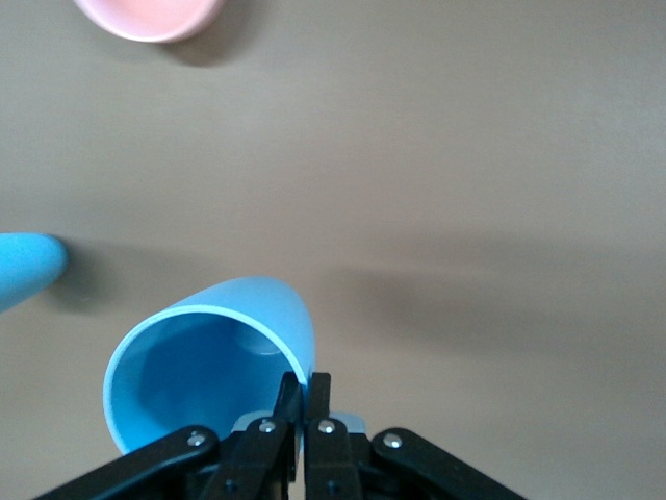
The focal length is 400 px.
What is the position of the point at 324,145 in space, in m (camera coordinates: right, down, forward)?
(-0.011, -0.103, 0.392)

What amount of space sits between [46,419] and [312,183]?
45.0 centimetres

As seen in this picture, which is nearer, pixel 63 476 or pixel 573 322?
pixel 573 322

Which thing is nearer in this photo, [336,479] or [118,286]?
[336,479]

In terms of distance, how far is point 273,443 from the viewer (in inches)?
4.32

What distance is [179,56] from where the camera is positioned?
382 millimetres

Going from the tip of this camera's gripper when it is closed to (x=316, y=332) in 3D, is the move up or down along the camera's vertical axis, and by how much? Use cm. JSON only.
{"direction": "down", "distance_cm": 2.9}

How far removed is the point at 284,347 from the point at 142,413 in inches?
2.62

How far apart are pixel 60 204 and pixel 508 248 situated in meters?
0.47

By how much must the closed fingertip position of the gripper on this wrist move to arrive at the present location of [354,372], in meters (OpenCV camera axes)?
(0.032, 0.075, 0.285)

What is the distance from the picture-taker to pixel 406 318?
0.43 metres

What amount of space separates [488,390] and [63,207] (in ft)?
1.65

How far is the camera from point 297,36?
37.0cm

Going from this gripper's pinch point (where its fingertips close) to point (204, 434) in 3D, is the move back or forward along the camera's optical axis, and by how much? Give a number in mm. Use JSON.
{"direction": "back", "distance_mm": 52}

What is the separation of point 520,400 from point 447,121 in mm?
310

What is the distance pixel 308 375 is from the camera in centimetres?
15.4

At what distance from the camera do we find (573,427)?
1.459ft

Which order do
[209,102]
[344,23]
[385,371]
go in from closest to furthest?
[344,23] < [209,102] < [385,371]

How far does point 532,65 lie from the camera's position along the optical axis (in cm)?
36.0

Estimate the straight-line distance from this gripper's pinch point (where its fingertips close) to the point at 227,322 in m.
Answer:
0.09

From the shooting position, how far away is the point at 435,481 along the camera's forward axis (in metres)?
0.09

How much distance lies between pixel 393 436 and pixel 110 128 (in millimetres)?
421

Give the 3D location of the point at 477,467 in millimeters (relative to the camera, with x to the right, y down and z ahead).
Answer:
(166, 252, 467)

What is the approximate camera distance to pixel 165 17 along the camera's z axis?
353 mm

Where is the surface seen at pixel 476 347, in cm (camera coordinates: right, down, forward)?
(15.1, 10.3, 43.0)

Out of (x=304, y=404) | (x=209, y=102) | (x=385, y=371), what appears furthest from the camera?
(x=385, y=371)

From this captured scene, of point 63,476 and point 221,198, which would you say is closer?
point 221,198
